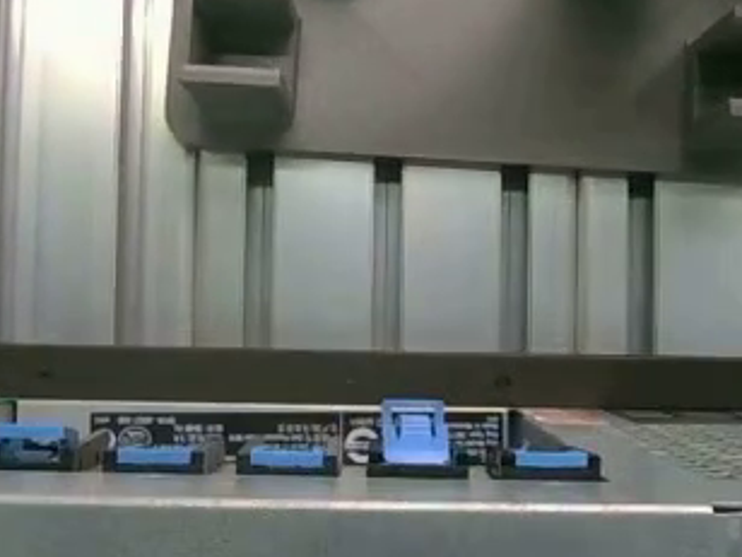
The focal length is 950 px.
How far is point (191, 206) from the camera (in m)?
0.29
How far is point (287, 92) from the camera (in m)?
0.27
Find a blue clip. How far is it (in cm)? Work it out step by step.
Location: (417, 442)
Endpoints: (381, 432), (446, 432)
Size in pixels = 446 - 381 = 65 px
Physical size ≈ 1.1 cm
Distance = focal length · physical size / size in pixels = 950 · 1.1 / 65 = 16.1 cm
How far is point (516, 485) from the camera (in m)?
0.14
